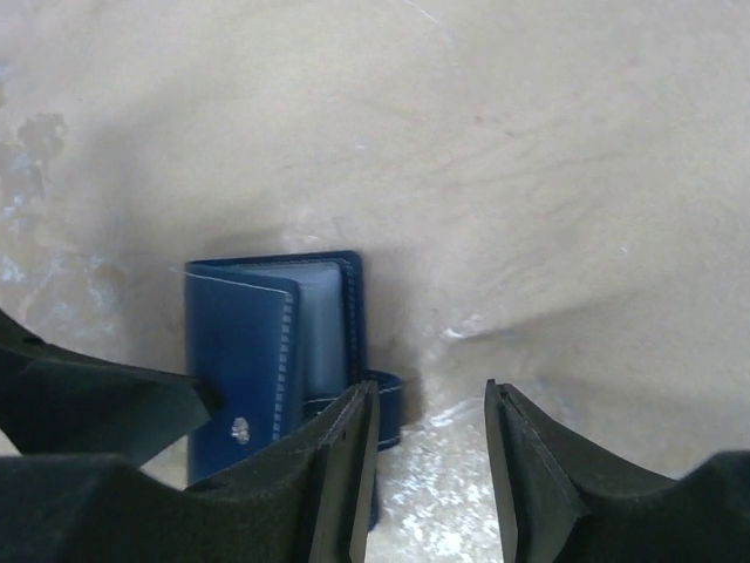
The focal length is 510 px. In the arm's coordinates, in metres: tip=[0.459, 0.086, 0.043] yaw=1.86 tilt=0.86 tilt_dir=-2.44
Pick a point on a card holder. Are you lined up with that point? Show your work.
Card holder: at (275, 343)
Where the gripper would land if lowered vertically: (467, 395)
Gap right in the picture ≈ -0.047 m
Gap up in the picture ≈ 0.019 m
Picture right, in the arm's axes = (cos(yaw), sin(yaw)) = (cos(1.86), sin(1.86)) = (-0.285, 0.958)
Picture up, in the arm's axes = (-sin(yaw), cos(yaw)) = (-0.958, -0.285)
Move = gap right * picture right + gap up * picture up = -0.047 * (-0.285, 0.958) + 0.019 * (-0.958, -0.285) = (-0.005, -0.050) m
Goal = tip + move = (0.459, 0.086) + (-0.005, -0.050) = (0.454, 0.036) m
Distance to move = sqrt((-0.005)^2 + (-0.050)^2) = 0.050 m
Lined up (within 0.02 m)? 0.050 >= 0.02, so no
